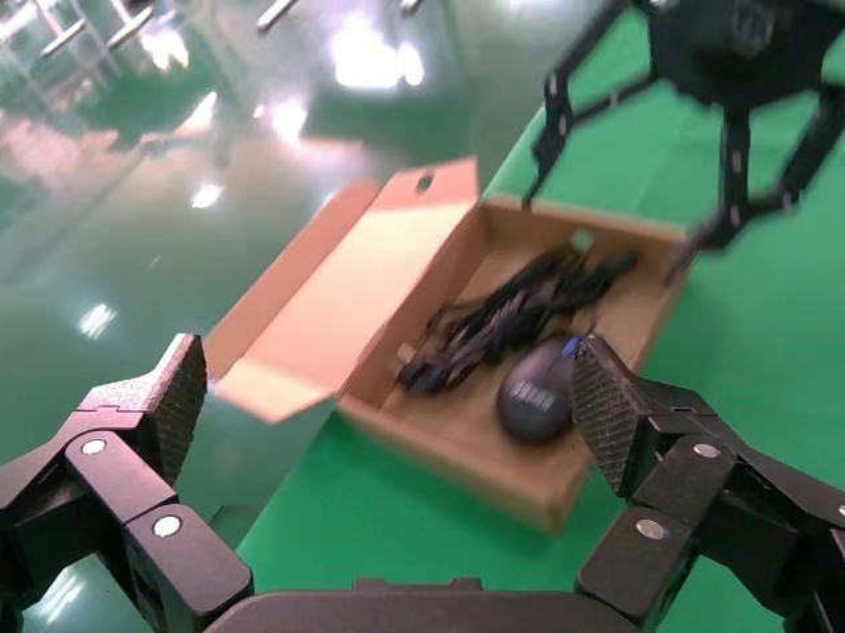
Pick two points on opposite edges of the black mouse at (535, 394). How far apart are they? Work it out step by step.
Physical size ≈ 7.7 cm
Edge pixels: (530, 443), (541, 342)
Size in the image = √((541 - 530)² + (443 - 342)²) = 102 px
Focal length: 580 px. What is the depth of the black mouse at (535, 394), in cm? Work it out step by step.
Distance = focal length × physical size / size in the image = 580 × 7.7 / 102 = 43.8 cm
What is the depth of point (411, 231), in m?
0.577
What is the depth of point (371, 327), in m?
0.515
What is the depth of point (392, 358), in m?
0.478
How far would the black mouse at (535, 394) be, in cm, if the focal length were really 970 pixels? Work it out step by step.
Distance = focal length × physical size / size in the image = 970 × 7.7 / 102 = 73.2 cm
